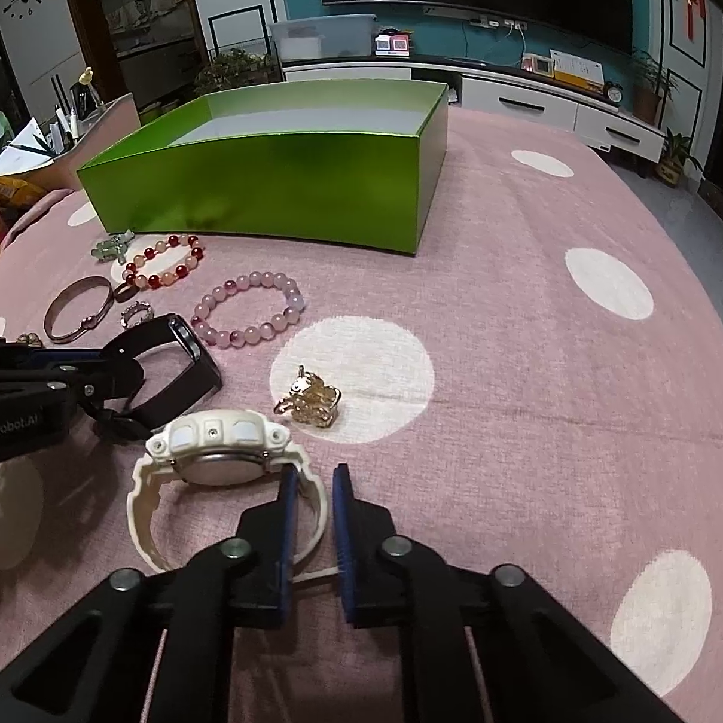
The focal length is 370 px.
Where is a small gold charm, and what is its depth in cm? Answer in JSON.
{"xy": [313, 402], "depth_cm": 14.2}
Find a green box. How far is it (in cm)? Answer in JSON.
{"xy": [339, 159], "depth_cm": 16.6}
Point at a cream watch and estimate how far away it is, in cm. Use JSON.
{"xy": [210, 446], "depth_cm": 11.2}
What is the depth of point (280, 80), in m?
1.421
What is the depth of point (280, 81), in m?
1.423
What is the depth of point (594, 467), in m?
0.119
